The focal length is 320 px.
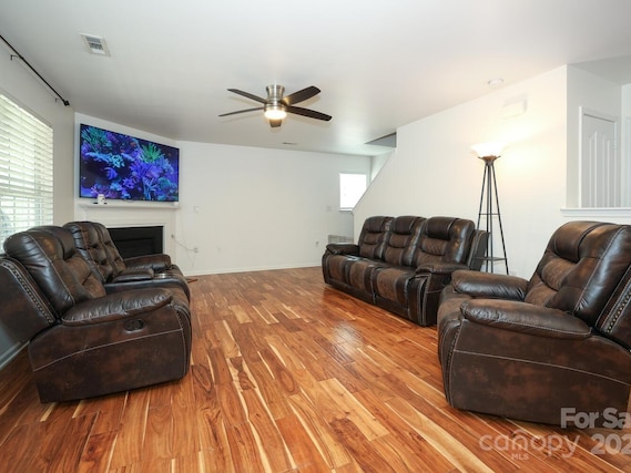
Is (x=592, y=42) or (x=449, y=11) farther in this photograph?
(x=592, y=42)

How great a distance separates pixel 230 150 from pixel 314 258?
107 inches

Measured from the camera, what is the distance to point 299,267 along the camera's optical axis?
6.58 m

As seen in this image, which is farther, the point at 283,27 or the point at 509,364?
the point at 283,27

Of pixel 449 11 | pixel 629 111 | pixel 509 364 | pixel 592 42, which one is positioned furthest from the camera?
pixel 629 111

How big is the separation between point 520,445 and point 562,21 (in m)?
2.59

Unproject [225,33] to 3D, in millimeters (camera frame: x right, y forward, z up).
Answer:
(-638, 2300, 1446)

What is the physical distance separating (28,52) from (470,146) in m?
4.23

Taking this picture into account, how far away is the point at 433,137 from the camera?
4213 millimetres

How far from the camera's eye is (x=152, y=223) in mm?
5106

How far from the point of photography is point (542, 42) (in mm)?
2396

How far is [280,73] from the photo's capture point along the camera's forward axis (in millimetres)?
2918

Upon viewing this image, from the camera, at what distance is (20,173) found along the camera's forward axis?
274 cm

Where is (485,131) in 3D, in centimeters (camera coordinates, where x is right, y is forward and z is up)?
(188, 353, 117)

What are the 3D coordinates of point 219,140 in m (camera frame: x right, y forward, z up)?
(-1.65, 5.54, 1.65)

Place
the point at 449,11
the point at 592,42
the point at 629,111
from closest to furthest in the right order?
the point at 449,11, the point at 592,42, the point at 629,111

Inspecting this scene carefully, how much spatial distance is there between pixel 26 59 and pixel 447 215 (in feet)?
14.5

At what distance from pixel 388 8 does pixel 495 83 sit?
1767 millimetres

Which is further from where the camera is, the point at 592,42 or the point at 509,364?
the point at 592,42

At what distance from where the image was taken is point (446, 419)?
1666 mm

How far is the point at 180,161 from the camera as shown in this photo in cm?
558

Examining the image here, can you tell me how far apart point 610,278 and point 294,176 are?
557 cm

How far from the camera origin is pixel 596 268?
1.53m
